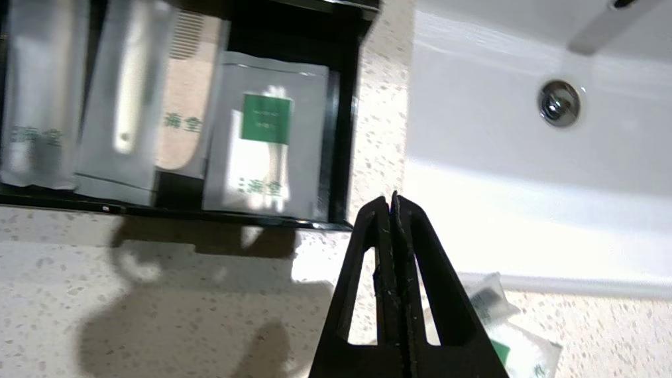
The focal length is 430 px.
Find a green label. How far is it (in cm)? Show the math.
Location: (264, 109)
Edges: (243, 116), (289, 121)
Size in the image = √((289 − 243)² + (121 − 116)²) = 46 px
Real size ≈ 2.8 cm
Distance from the camera = focal length × real size / size in the image = 430 × 2.8 / 46 = 26.2 cm
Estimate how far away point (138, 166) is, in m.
0.252
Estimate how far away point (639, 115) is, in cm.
53.3
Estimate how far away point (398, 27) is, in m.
0.329
